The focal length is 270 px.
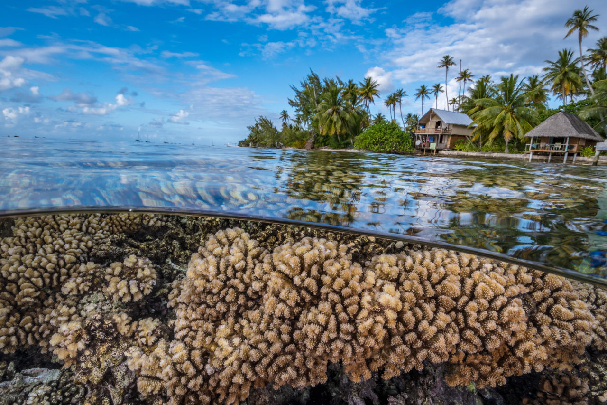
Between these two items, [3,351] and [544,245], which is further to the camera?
[3,351]

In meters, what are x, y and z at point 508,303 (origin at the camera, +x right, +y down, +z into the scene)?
(2.04, 1.01, 2.66)

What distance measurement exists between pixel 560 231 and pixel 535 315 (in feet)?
2.91

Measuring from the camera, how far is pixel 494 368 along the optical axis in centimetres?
263

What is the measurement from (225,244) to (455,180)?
456cm

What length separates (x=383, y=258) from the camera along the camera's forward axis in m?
3.00

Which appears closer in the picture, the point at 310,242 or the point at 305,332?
the point at 305,332

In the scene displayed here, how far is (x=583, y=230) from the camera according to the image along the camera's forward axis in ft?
8.91

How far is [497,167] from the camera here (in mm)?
8430

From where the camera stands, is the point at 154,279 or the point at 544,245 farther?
the point at 154,279

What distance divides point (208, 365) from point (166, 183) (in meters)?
2.61

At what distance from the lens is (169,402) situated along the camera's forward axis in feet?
8.61

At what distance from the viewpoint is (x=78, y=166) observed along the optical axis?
464cm

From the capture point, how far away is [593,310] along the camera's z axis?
293 cm

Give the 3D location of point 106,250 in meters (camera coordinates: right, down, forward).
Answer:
(-2.77, 0.68, 3.77)

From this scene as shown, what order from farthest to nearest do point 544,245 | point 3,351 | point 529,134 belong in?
1. point 529,134
2. point 3,351
3. point 544,245

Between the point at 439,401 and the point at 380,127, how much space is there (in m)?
28.1

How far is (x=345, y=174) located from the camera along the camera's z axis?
5.80 meters

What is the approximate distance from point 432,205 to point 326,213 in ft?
4.54

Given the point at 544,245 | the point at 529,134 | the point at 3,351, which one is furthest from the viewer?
the point at 529,134

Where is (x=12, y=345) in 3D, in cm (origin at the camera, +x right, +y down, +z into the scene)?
(-341, 168, 314)

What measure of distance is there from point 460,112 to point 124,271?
44.7m

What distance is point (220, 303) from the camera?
2969mm
